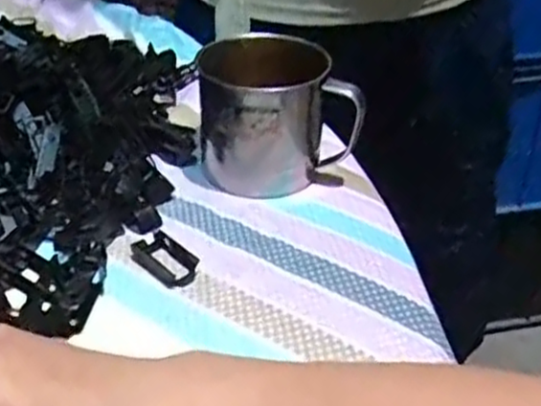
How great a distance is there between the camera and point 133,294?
1.384 feet

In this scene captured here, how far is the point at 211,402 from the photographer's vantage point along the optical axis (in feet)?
0.81

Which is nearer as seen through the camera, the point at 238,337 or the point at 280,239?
the point at 238,337

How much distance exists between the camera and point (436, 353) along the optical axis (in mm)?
395

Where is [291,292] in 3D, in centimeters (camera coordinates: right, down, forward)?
(1.3, 5.3, 42.6)

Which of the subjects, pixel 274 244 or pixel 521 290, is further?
pixel 521 290

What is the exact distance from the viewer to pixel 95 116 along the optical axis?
0.53 meters

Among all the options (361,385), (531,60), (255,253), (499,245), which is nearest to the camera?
(361,385)

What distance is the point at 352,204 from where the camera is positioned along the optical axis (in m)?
0.51

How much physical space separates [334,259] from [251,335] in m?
0.08

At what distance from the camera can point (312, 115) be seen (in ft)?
1.68

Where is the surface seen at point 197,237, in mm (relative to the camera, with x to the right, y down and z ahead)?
(-48, 23, 468)

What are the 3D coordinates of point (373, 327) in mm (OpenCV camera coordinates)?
(58, 71, 405)

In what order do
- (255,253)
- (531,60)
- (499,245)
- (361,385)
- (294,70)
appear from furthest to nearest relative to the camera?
(499,245) → (531,60) → (294,70) → (255,253) → (361,385)

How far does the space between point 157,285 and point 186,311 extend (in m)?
0.03

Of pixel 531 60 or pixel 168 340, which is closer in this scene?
pixel 168 340

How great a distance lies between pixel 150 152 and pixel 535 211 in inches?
42.93

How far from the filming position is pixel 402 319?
0.41 metres

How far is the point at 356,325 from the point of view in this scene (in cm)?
40.5

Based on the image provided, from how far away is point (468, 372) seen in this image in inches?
12.36

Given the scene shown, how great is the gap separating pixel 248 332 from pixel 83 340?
0.09m

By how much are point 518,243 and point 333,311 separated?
1218 millimetres

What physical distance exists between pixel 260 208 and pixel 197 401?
26.5 cm
